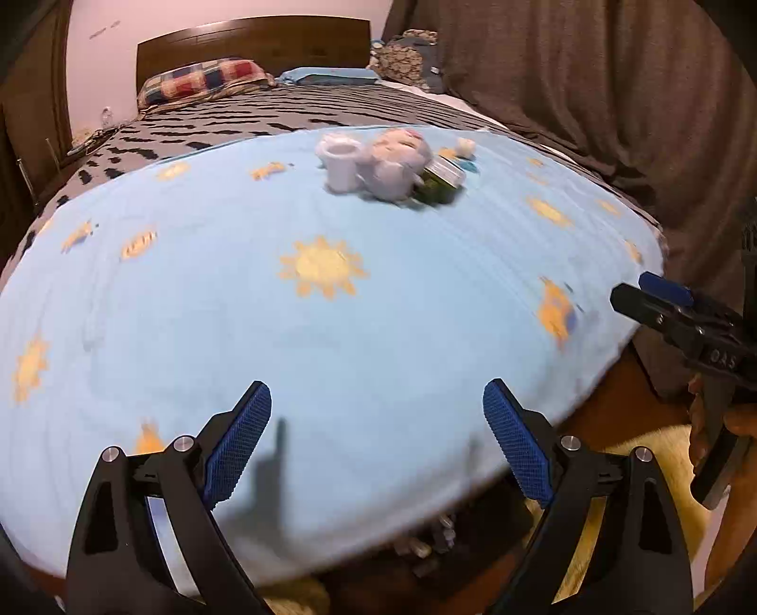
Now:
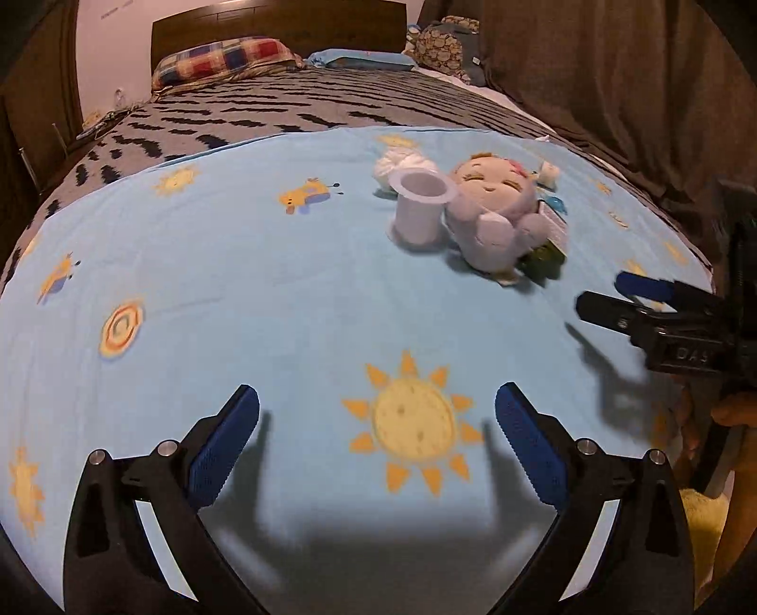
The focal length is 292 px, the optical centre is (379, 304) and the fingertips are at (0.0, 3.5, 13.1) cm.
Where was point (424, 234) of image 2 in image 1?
[345, 183]
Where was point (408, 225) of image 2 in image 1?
[333, 177]
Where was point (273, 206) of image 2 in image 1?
[245, 179]
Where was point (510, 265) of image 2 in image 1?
[402, 192]
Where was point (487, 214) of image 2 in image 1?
[384, 162]
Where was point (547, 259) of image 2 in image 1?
[436, 188]
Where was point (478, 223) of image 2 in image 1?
[375, 166]
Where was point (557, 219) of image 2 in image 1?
[453, 168]
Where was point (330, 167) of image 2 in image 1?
[288, 154]
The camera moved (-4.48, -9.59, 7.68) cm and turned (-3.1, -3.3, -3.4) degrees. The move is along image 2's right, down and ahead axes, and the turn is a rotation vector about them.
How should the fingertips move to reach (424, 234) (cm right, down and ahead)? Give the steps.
Match in image 1: (345, 183)
Lens distortion: too large to triangulate
Depth ≈ 20.7 cm
Right of the camera ≈ 3.3 cm
Down from the camera ≈ -5.1 cm
From the fingertips = (right, down, depth) - fingertips = (3.3, -5.1, 20.7) - (0.0, 3.5, 13.1) = (3.3, -8.6, 7.6) cm
Between the fingers? no
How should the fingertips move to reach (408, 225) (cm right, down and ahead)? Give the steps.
Match in image 1: (333, 177)
Lens distortion: too large to triangulate
Depth ≈ 20.3 cm
Right of the camera ≈ 2.0 cm
Down from the camera ≈ -5.7 cm
From the fingertips = (right, down, depth) - fingertips = (2.0, -5.7, 20.3) - (0.0, 3.5, 13.1) = (2.0, -9.2, 7.2) cm
Between the fingers? no
